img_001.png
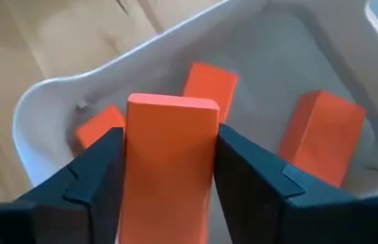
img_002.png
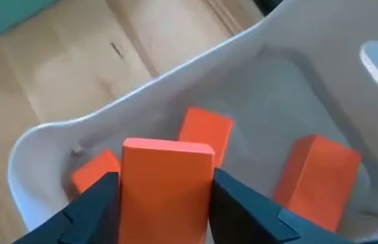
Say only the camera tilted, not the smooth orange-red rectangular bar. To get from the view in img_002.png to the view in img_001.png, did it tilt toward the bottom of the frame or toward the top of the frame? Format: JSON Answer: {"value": "toward the bottom of the frame"}
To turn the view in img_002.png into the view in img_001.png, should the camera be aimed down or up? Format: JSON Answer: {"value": "down"}
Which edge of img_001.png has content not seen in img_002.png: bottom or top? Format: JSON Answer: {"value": "bottom"}
